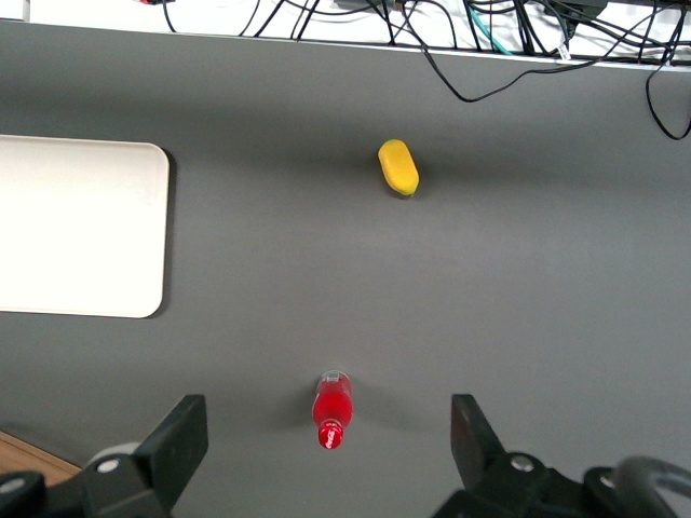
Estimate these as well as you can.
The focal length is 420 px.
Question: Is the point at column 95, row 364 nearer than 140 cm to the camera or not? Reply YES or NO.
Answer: YES

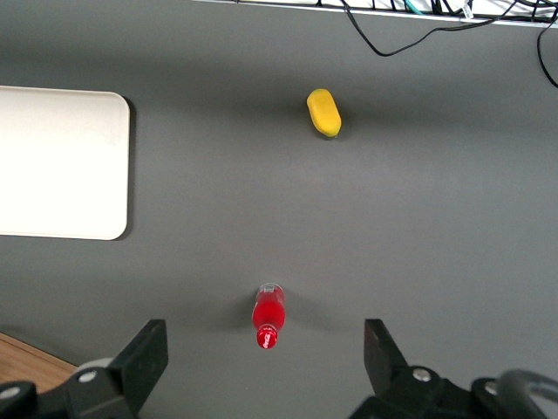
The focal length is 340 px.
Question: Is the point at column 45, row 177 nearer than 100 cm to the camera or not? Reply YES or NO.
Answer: YES

